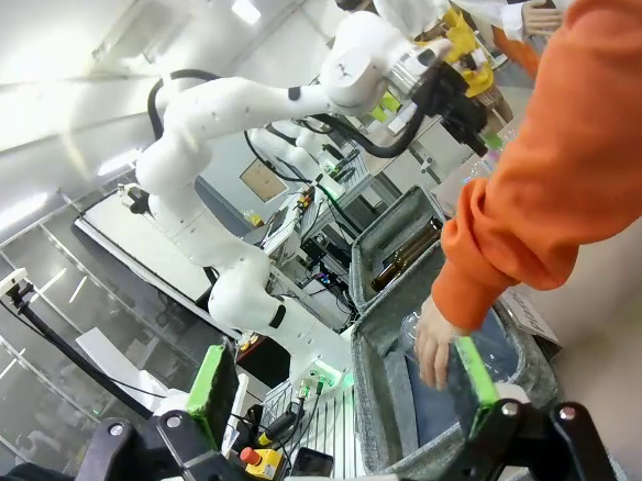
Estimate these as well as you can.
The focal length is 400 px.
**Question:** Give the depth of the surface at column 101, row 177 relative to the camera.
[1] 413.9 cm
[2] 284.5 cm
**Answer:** [1] 413.9 cm

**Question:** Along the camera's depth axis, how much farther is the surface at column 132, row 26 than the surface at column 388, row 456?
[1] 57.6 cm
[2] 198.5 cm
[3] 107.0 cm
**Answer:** [2] 198.5 cm

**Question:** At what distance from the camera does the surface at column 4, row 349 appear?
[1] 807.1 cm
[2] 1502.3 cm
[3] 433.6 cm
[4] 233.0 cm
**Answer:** [4] 233.0 cm

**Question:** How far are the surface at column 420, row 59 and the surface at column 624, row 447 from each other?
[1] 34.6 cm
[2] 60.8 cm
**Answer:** [2] 60.8 cm

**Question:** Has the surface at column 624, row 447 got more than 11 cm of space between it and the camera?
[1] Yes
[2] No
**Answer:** [1] Yes

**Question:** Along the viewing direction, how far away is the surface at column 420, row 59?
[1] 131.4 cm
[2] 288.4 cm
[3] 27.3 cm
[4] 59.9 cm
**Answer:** [4] 59.9 cm

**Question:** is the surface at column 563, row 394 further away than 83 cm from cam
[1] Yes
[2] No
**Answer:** [2] No

